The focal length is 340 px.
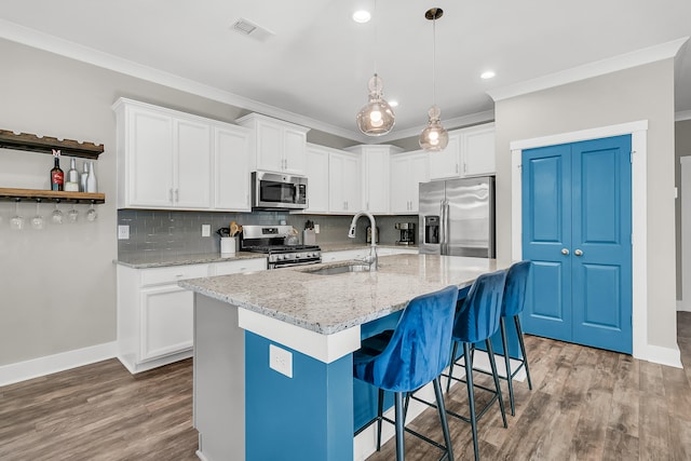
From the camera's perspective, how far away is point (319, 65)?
3.31 m

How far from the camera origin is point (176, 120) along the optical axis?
3.27 m

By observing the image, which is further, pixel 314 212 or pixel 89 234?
pixel 314 212

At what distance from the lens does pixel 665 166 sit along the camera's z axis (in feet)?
9.81

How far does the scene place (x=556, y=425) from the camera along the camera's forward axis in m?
2.07

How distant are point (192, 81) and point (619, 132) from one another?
13.8 feet

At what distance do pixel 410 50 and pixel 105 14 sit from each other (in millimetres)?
2375

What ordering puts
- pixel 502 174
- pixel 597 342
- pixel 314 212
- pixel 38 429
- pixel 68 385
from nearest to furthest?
pixel 38 429, pixel 68 385, pixel 597 342, pixel 502 174, pixel 314 212

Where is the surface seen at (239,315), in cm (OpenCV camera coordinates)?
(-47, 37, 150)

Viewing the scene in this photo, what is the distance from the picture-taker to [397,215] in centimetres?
565

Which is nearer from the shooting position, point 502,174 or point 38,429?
point 38,429

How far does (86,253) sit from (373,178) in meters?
3.69

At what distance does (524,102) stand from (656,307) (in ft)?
7.72

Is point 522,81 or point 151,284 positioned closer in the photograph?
point 151,284

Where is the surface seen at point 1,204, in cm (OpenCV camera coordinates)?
(-265, -20, 265)

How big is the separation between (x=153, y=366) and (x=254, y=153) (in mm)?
2315

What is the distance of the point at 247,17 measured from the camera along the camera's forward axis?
253 cm

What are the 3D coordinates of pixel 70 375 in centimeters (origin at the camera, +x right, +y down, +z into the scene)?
(-224, 118, 280)

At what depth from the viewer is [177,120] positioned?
3.28 meters

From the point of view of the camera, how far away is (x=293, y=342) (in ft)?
4.04

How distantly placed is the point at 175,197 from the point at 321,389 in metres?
2.76

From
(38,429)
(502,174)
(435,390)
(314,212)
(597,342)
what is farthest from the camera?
(314,212)

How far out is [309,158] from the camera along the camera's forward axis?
4.70 m
